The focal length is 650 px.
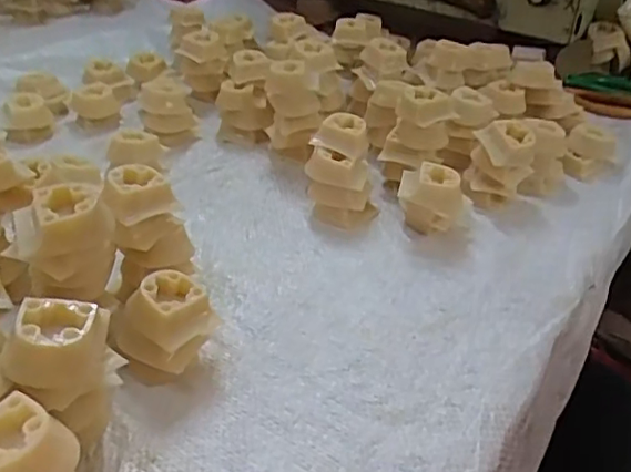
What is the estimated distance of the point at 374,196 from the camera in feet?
1.69

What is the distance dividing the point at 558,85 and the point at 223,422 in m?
0.48

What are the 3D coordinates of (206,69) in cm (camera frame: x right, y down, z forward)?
(-10.7, -16.5, 64.1)

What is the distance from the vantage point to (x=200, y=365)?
1.193 ft

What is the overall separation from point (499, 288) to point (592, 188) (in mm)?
189

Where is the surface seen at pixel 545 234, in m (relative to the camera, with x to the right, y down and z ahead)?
(0.176, -0.001, 0.489)

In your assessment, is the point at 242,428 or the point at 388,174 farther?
the point at 388,174

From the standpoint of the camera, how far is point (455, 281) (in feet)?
1.41

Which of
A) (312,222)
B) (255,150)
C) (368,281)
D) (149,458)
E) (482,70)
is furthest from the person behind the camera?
(482,70)

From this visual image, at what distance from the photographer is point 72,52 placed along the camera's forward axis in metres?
0.73

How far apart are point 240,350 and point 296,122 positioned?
0.23 metres

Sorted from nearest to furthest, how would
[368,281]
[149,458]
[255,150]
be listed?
[149,458] → [368,281] → [255,150]

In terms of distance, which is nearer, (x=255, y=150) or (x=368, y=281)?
(x=368, y=281)

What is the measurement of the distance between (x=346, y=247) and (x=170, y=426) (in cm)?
18.6

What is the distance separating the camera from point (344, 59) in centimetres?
66.2

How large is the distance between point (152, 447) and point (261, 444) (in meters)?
0.05

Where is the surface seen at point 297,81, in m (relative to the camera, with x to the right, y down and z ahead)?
(-0.014, -0.127, 0.528)

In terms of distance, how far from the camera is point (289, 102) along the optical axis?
1.800 ft

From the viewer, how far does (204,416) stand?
33.6cm

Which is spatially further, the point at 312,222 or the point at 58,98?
the point at 58,98

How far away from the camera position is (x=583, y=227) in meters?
0.51

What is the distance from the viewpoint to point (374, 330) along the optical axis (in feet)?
1.29

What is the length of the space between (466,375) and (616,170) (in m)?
0.32
